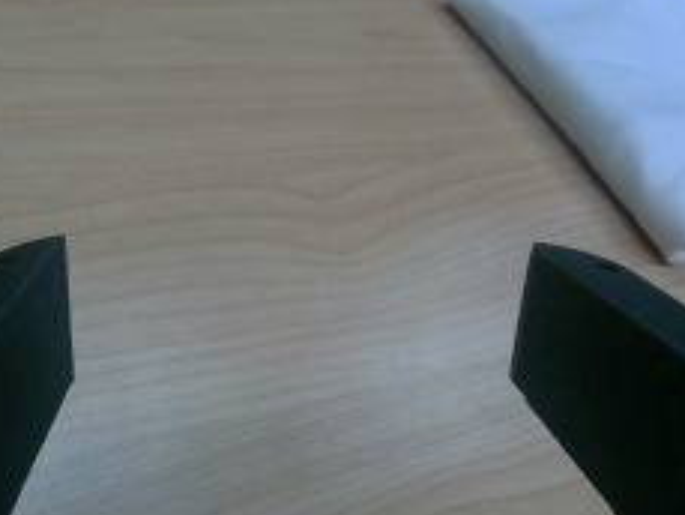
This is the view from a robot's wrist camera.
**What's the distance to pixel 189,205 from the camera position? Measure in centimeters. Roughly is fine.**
21

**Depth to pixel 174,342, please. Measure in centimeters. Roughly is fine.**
18

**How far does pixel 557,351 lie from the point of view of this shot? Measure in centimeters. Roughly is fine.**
10

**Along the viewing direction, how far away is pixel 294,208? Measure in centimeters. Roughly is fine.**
22

